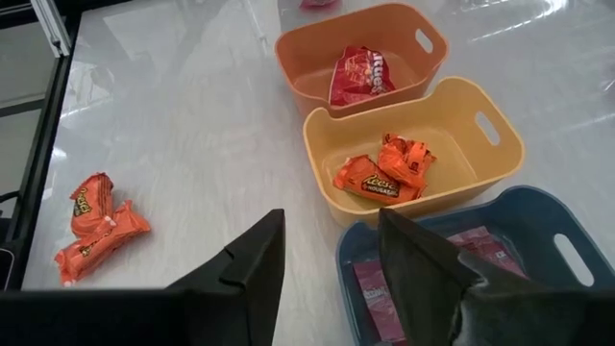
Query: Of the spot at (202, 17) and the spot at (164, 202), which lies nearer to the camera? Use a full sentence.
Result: Between the spot at (202, 17) and the spot at (164, 202), the one that comes first in depth is the spot at (164, 202).
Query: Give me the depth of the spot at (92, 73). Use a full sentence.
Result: The spot at (92, 73) has a depth from the camera of 40.8 centimeters.
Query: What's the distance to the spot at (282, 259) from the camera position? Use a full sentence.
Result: In this image, the depth of the spot at (282, 259) is roughly 9.3 centimeters.
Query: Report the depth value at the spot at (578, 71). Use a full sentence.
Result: The distance from the camera to the spot at (578, 71) comes out to 33.9 centimeters.
